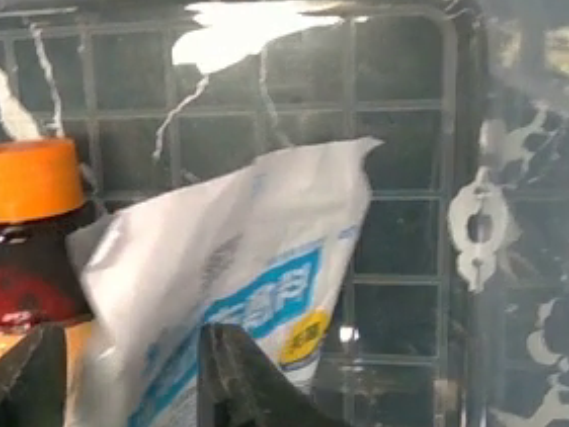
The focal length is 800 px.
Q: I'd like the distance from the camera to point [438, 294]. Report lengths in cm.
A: approx. 20.6 centimetres
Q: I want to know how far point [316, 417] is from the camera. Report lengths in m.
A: approx. 0.096 metres
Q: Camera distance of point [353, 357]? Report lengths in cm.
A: approx. 21.3 centimetres
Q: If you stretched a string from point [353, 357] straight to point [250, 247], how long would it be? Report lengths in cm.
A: approx. 6.1 centimetres
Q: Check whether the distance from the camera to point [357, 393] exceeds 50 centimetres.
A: no
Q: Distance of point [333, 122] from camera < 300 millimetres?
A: yes
